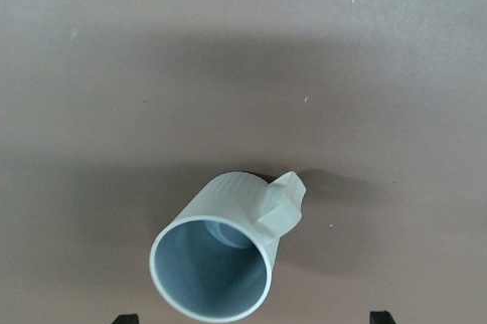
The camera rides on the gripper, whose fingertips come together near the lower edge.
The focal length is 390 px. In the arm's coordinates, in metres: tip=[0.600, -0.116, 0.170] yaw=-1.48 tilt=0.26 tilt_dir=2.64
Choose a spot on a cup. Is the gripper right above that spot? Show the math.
Cup: at (225, 251)
Where the gripper would land: (288, 211)
Offset right in the picture ~ -0.065 m
Offset up in the picture ~ -0.069 m
Picture right, in the arm's axes = (cos(yaw), sin(yaw)) = (cos(-1.48), sin(-1.48)) = (0.091, -0.996)
Picture up, in the arm's axes = (-sin(yaw), cos(yaw)) = (0.996, 0.091)
Move = offset right * picture right + offset up * picture up = -0.065 * (0.091, -0.996) + (-0.069) * (0.996, 0.091) = (-0.075, 0.058) m
Goal = tip + move = (0.600, -0.116) + (-0.075, 0.058) = (0.525, -0.058) m
Length of the move = sqrt((-0.075)**2 + 0.058**2) = 0.095 m
Lined up (within 0.02 m)? 0.095 >= 0.02, so no
